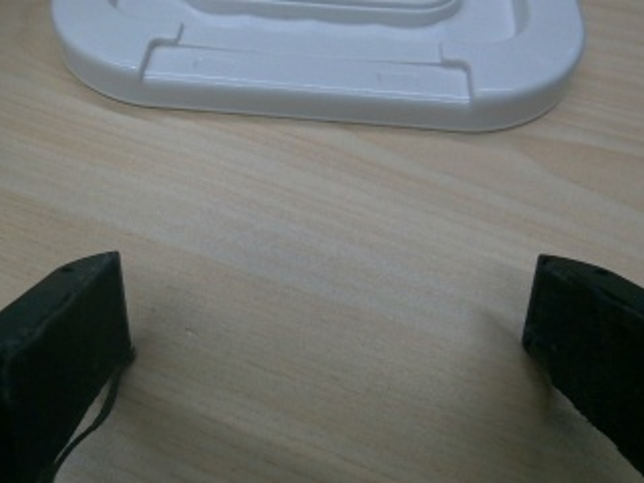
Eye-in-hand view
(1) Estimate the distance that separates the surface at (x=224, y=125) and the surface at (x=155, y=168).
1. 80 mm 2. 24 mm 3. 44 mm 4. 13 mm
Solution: 2. 24 mm
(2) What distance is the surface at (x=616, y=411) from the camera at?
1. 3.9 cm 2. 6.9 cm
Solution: 2. 6.9 cm
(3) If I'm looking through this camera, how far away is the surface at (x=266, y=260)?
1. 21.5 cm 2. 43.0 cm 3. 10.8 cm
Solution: 3. 10.8 cm
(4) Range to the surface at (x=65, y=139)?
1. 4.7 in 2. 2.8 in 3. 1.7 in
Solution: 1. 4.7 in
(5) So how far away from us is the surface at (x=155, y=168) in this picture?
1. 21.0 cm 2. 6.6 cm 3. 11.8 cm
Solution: 3. 11.8 cm
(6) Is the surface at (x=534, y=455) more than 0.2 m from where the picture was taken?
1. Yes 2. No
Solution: 2. No
